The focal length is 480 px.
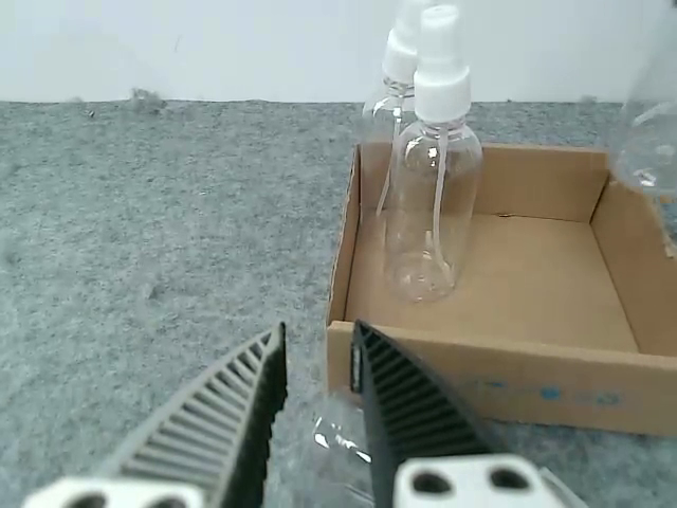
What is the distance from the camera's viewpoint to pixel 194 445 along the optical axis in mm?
86

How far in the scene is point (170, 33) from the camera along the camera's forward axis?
48.1cm

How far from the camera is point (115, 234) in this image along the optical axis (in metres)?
0.362

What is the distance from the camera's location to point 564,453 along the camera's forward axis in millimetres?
230

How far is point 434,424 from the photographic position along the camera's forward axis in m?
0.088

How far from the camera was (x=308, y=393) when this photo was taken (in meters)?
0.259

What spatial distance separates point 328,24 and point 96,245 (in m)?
0.290

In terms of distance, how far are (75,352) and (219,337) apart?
85 mm

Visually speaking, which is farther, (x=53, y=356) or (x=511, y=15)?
(x=511, y=15)

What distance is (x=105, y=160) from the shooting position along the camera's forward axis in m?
0.430

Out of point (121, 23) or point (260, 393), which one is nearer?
point (260, 393)

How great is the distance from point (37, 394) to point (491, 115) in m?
0.430

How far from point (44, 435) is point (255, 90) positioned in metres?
0.389

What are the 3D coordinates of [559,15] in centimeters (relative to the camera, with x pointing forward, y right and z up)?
(42.5, 19.6, 21.6)

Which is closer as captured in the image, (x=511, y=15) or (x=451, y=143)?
(x=451, y=143)

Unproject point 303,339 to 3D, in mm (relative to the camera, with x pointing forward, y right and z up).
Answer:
(290, -21, -49)

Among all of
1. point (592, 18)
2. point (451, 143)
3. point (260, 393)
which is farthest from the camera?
point (592, 18)

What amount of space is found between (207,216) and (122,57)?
0.252m

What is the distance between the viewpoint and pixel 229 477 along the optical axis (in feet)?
0.258

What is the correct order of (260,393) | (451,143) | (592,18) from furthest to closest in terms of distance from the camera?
(592,18)
(451,143)
(260,393)

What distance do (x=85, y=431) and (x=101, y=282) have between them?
4.48 inches

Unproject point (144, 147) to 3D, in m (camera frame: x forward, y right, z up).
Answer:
(0.443, -0.179, 0.102)

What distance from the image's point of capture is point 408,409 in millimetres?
94
